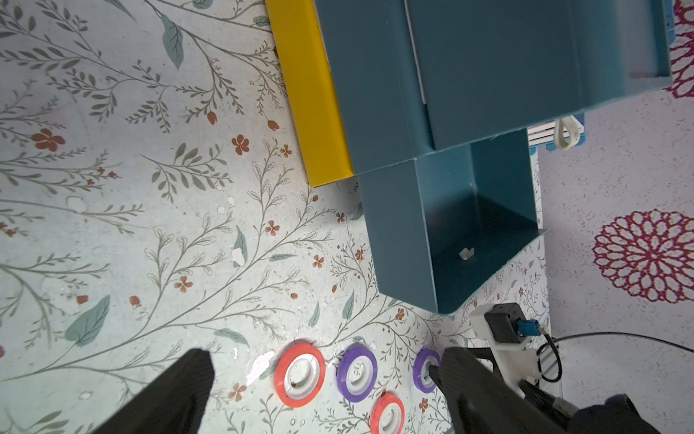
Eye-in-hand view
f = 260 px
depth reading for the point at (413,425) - 35 cm
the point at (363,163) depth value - 19 cm
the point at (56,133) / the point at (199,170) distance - 9 cm
